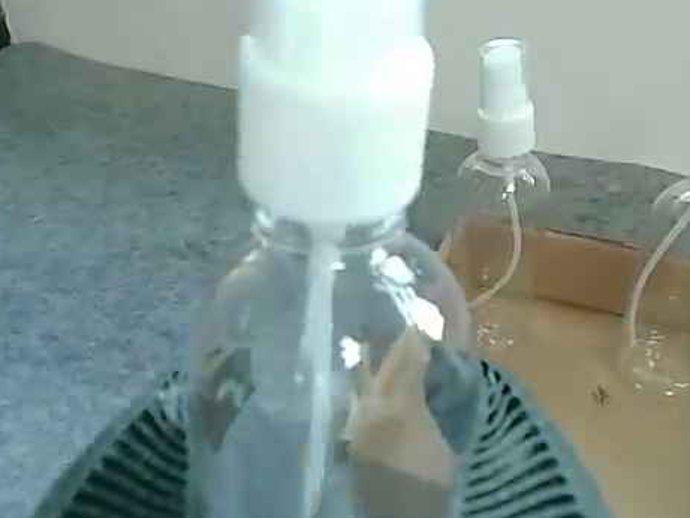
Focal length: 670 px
If I'm looking through this camera, how far away is the point at (151,201)?
1) 105.7 centimeters
2) 44.9 centimeters
3) 68.9 centimeters
4) 29.3 centimeters
2)
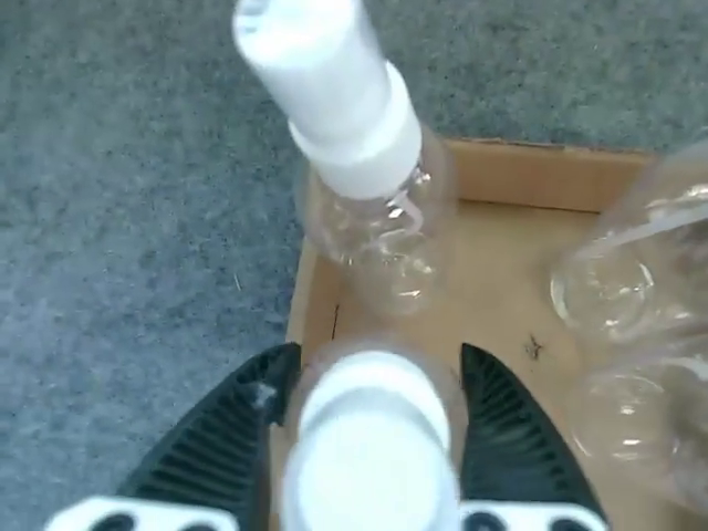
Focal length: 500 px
If I'm looking through this camera, how far away is the point at (443,188)?
1) 17.8 centimeters
2) 11.9 centimeters
3) 26.7 centimeters
4) 39.9 centimeters
2)
